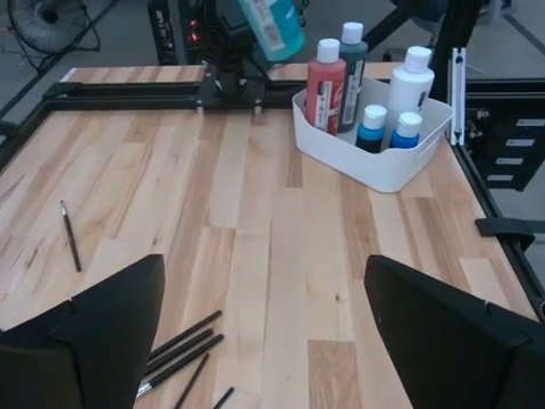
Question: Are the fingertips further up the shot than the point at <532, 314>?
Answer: yes

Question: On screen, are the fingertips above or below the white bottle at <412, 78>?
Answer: below

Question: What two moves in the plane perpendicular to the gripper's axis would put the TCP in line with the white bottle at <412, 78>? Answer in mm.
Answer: 199 right / 52 up

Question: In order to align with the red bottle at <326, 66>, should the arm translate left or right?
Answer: right

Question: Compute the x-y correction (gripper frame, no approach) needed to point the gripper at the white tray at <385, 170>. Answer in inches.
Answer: 7.1 right / 2.5 down

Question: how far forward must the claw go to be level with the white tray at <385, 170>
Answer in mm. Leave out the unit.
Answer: 373

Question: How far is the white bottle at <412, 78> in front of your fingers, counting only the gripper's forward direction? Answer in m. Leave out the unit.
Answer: 0.376

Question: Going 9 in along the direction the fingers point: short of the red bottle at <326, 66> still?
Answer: yes

